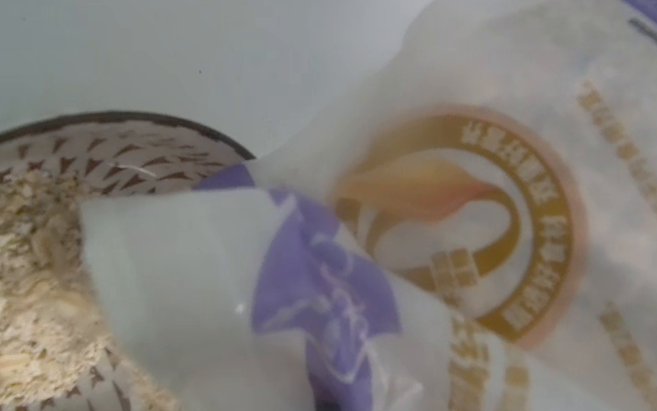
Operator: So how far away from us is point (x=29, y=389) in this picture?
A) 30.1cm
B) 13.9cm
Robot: B
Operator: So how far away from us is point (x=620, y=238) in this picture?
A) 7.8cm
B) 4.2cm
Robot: A
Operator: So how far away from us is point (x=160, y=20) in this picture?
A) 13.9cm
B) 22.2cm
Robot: A
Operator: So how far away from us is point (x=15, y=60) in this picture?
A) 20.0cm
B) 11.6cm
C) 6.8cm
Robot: B
